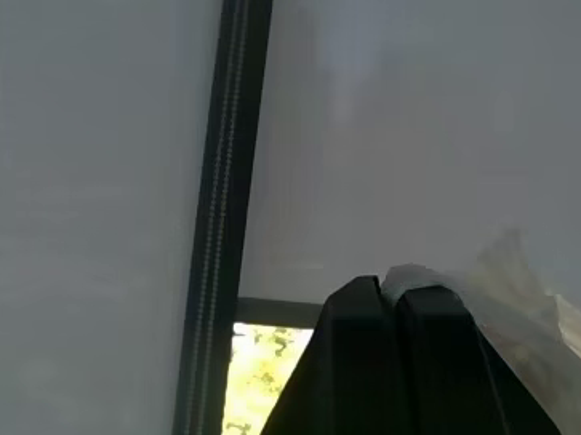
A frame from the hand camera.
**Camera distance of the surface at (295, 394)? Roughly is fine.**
approximately 7 cm

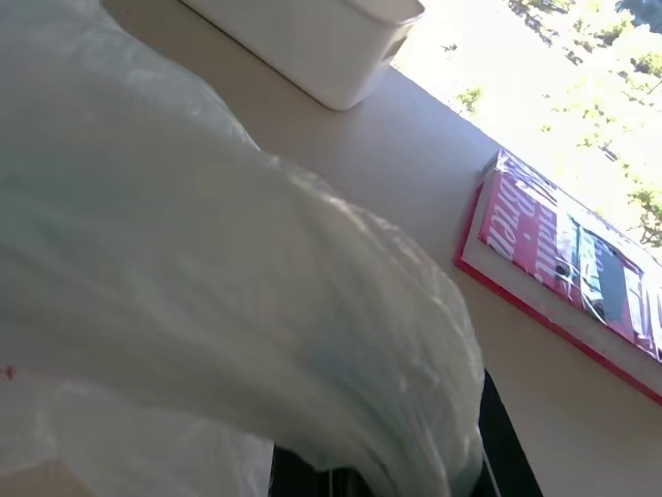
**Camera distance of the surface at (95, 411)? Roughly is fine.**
approximately 13 cm

